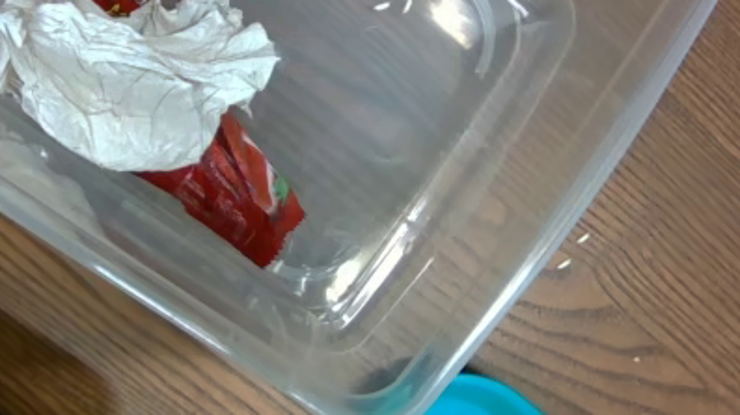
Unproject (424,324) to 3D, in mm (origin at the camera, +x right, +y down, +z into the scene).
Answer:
(24, 53, 275)

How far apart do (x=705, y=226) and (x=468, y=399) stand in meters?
0.139

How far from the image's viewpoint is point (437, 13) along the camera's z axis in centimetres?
27.0

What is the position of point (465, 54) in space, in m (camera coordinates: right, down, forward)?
(0.040, -0.066, 0.272)

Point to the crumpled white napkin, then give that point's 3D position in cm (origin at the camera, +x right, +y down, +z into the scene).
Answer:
[133, 77], at (-7.8, -4.3, 19.5)

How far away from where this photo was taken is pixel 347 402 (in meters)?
0.166

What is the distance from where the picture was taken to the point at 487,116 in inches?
10.85

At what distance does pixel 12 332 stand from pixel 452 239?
0.639 feet

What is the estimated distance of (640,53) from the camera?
18.3 cm

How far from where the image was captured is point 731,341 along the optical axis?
0.305 metres

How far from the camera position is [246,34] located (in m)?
0.205

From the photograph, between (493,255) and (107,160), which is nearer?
(107,160)

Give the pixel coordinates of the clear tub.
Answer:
(580, 131)

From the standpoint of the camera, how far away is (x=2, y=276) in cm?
23.7

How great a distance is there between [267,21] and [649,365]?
0.236 meters

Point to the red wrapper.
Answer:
(241, 190)

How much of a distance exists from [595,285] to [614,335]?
2.6cm

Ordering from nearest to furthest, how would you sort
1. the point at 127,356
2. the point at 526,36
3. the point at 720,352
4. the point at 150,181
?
the point at 150,181
the point at 127,356
the point at 526,36
the point at 720,352

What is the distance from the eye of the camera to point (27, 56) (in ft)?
0.608

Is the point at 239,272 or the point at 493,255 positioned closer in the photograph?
the point at 239,272
